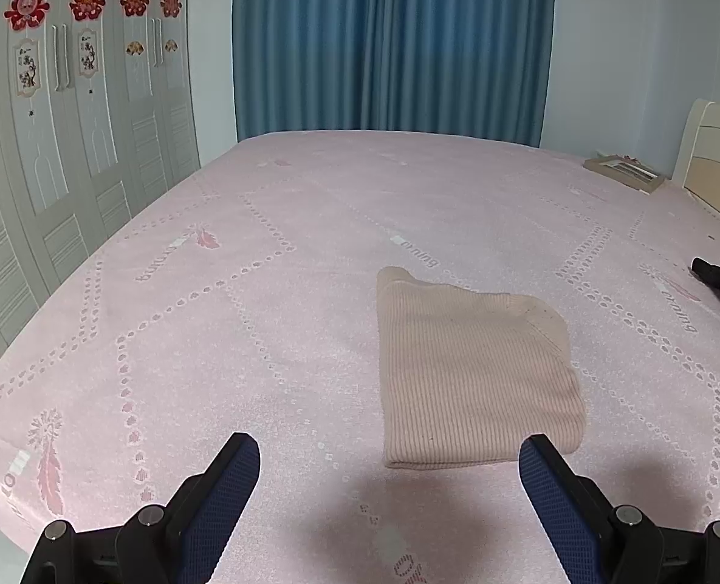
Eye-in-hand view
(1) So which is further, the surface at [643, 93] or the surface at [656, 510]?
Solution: The surface at [643, 93].
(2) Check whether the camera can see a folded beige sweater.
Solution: Yes.
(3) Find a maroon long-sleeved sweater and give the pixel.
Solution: Can't see any maroon long-sleeved sweater.
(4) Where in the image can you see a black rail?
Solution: No black rail in view.
